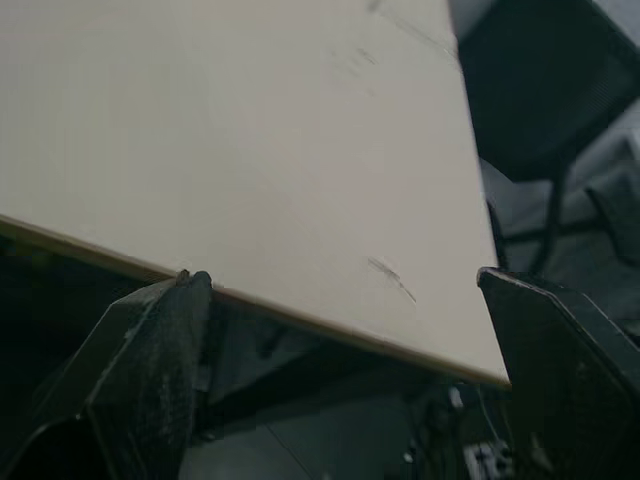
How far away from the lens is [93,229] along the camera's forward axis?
0.167m

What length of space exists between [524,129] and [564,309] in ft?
2.986

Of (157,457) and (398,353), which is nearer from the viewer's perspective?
(157,457)

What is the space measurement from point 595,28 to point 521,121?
210mm

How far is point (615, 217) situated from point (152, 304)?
3.292ft

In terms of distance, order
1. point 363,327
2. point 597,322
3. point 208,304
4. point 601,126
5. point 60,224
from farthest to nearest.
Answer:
point 601,126 → point 363,327 → point 60,224 → point 208,304 → point 597,322

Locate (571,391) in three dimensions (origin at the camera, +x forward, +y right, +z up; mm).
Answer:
(65, 42, -25)

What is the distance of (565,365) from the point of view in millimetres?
67

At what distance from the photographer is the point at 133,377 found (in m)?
0.060

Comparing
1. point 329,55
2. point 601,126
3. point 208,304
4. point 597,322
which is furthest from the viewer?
point 601,126

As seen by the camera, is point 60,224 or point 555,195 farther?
point 555,195

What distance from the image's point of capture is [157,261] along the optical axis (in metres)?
0.173

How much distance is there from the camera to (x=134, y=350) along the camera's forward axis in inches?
2.42

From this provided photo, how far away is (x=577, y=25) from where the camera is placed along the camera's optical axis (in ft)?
2.514

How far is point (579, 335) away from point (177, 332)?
7.2cm

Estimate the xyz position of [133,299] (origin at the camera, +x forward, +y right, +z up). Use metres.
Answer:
(0.072, -0.034, -0.010)

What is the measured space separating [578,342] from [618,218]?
960mm

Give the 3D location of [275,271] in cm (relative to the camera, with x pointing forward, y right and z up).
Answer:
(19.7, -2.2, -1.4)

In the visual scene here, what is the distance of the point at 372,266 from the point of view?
228mm

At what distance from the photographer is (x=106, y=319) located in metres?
0.066

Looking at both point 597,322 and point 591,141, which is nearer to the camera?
point 597,322

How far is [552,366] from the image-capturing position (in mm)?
70

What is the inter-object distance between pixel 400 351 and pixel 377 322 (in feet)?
0.069
